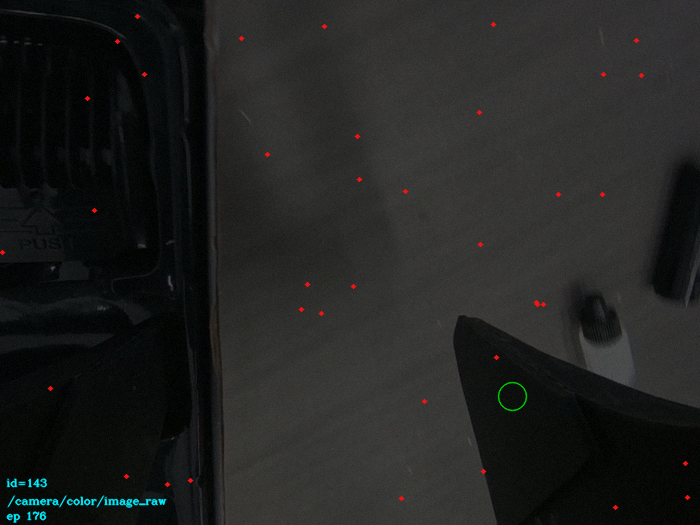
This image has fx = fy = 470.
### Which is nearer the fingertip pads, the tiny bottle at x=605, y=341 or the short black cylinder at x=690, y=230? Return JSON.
{"estimate": "tiny bottle"}

